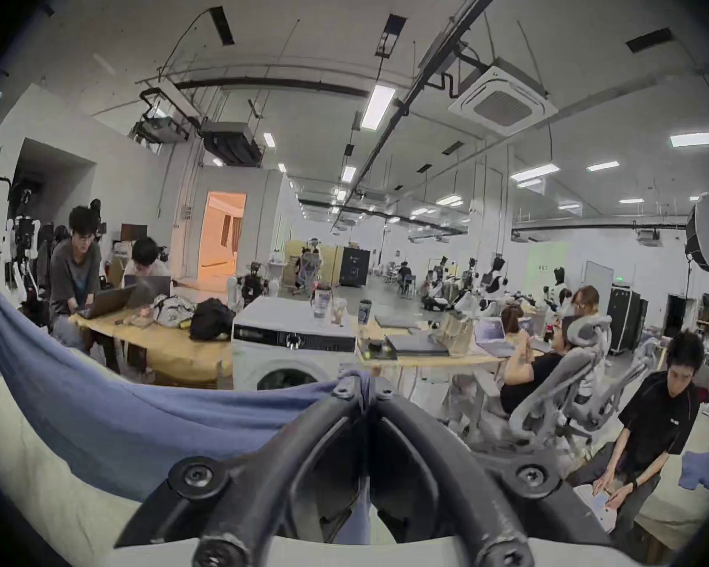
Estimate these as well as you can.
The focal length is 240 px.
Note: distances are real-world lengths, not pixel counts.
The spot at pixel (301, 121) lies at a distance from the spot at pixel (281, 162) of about 205 cm.
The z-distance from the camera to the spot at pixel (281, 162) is 748 cm.
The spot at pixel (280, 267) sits 577 cm from the camera.
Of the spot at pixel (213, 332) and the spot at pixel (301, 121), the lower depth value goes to the spot at pixel (213, 332).
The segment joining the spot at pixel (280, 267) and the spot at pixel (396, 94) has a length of 459 cm.
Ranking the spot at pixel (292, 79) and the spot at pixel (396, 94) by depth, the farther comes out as the spot at pixel (396, 94).
